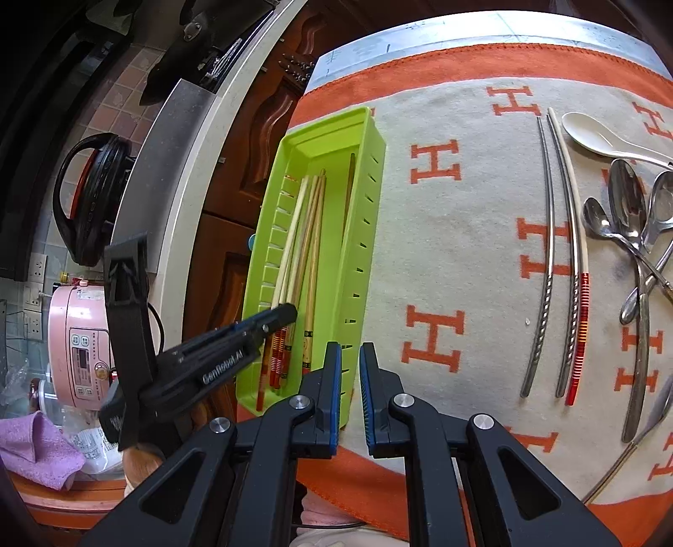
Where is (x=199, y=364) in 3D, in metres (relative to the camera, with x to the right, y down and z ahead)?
(-0.084, 0.043, 0.124)

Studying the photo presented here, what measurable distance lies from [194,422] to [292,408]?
12.3 centimetres

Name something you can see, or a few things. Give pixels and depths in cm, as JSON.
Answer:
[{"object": "orange-and-cream cloth", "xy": [459, 236], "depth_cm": 18.0}, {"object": "steel chopsticks", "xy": [549, 253], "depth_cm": 13.7}]

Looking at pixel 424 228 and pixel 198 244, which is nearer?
pixel 424 228

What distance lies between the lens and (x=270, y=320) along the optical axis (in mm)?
196

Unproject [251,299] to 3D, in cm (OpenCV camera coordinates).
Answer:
(-9.7, 1.1, 24.7)

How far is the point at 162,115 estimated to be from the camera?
0.879ft

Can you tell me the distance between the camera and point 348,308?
197mm

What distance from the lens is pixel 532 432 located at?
0.412ft

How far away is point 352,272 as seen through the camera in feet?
0.64

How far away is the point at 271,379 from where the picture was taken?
0.26 meters

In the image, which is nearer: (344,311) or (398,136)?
(344,311)

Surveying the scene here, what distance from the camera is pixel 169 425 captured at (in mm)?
108

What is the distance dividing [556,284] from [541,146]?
0.11 metres

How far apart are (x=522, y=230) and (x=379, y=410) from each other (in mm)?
160

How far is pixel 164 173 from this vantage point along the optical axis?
304 millimetres

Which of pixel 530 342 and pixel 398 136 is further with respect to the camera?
pixel 398 136

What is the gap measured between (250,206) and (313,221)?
8.62 inches
